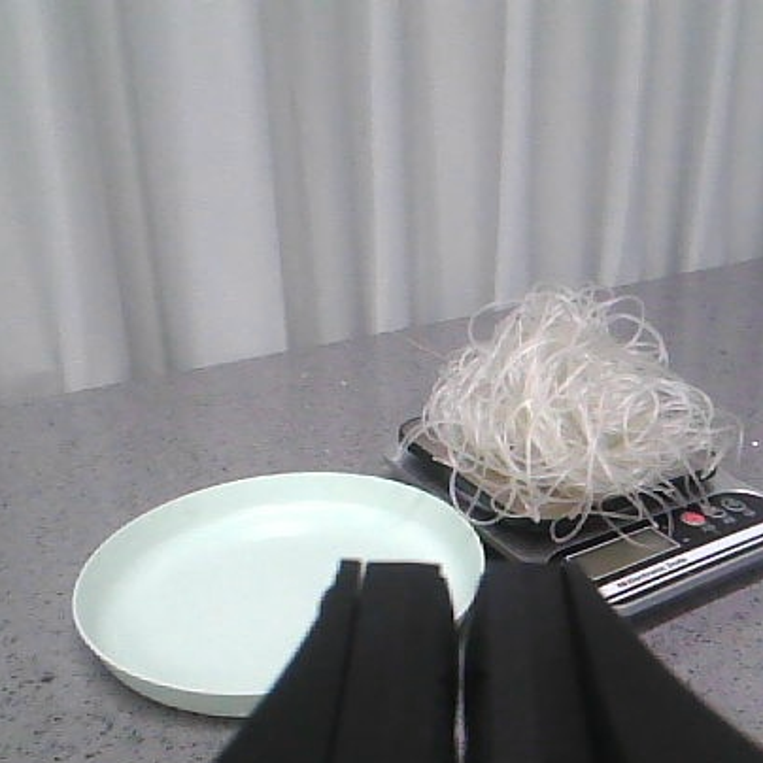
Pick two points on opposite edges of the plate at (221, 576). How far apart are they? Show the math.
True size ~ 17.9 cm
Opposite edges: (99, 657), (443, 502)
Size in pixels = sqrt((443 - 99)**2 + (657 - 502)**2) = 377 px
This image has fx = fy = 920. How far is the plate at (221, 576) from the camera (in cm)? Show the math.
Distance = focal length * true size / size in pixels = 920 * 17.9 / 377 = 43.7 cm
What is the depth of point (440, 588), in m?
0.107
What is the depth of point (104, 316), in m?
0.709
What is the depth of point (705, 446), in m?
0.473
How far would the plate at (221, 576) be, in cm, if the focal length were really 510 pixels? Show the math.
Distance = focal length * true size / size in pixels = 510 * 17.9 / 377 = 24.2 cm
